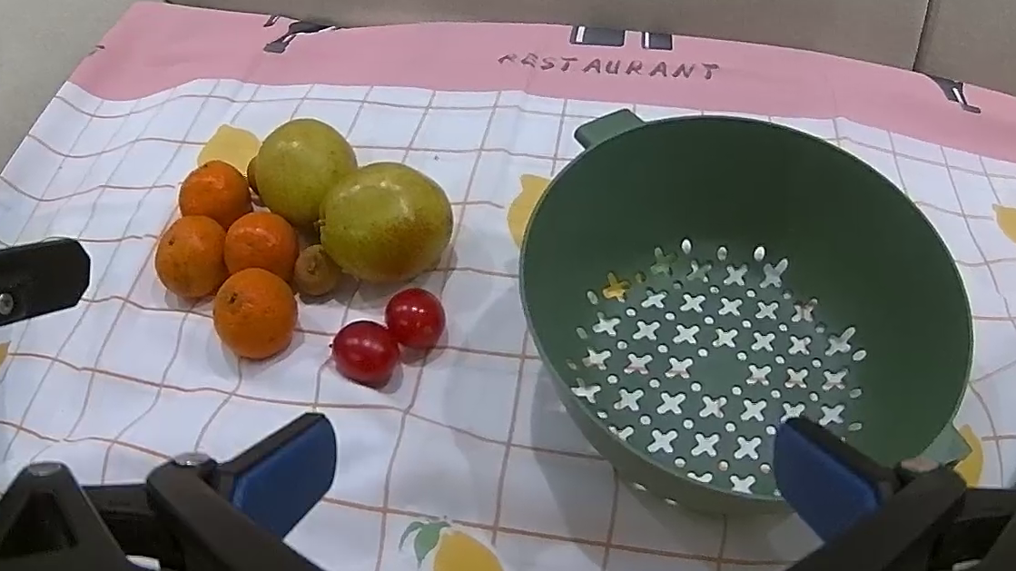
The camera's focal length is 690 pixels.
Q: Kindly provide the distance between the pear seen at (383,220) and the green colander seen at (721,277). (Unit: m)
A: Best guess: 0.180 m.
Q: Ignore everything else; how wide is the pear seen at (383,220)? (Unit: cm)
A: Looks like 6.7 cm.
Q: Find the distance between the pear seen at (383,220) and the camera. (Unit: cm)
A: 32.6 cm or so.
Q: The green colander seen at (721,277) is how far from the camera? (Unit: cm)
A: 36.5 cm or so.
